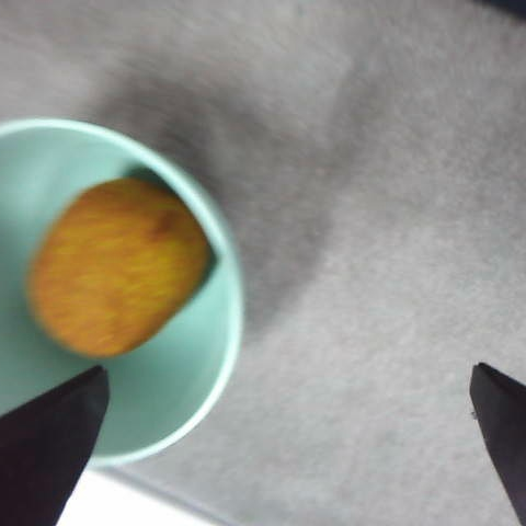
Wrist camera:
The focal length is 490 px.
- To center the bowl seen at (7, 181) on the gripper's axis, what sideways and vertical motion is required, in centimetres?
= left: 10.1; up: 3.5
